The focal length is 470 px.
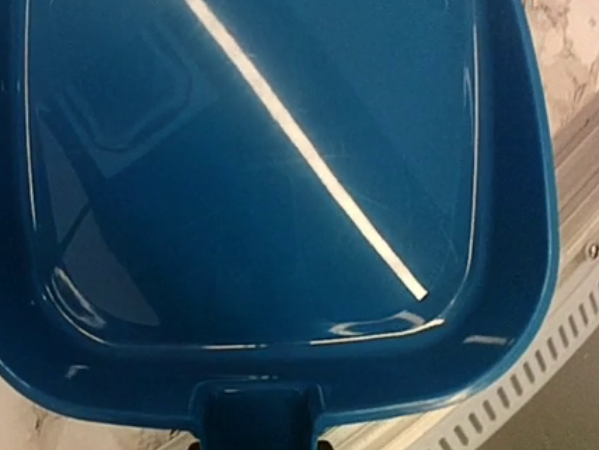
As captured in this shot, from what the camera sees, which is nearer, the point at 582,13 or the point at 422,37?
the point at 422,37

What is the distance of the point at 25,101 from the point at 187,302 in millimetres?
57

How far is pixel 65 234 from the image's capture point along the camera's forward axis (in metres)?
0.091

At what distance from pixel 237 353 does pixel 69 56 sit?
7.4 centimetres

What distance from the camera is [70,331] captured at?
9.1 cm

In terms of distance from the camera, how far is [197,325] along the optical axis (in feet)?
0.308

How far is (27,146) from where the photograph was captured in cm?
9.0

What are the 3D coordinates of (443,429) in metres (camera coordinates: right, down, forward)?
(0.082, 0.113, 0.240)

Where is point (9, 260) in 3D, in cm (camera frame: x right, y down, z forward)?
(-6.0, 0.8, 8.5)

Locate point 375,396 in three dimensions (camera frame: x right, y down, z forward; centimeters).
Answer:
(1.4, 3.0, 8.0)

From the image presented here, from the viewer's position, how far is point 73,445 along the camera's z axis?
192 mm

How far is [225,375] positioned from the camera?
0.087 metres

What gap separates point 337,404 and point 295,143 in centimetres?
5.1

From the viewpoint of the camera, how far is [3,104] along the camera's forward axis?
0.283 ft

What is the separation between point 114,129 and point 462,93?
0.250 ft

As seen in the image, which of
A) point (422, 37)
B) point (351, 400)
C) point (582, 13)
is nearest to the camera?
point (351, 400)

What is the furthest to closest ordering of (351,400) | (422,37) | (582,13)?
(582,13) > (422,37) > (351,400)

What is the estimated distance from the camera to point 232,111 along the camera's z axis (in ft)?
0.312

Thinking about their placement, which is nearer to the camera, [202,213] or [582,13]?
[202,213]

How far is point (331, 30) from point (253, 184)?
0.125 ft

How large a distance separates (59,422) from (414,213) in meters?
0.190

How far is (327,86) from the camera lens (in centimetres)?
9.7

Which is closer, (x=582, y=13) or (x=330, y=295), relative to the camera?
(x=330, y=295)
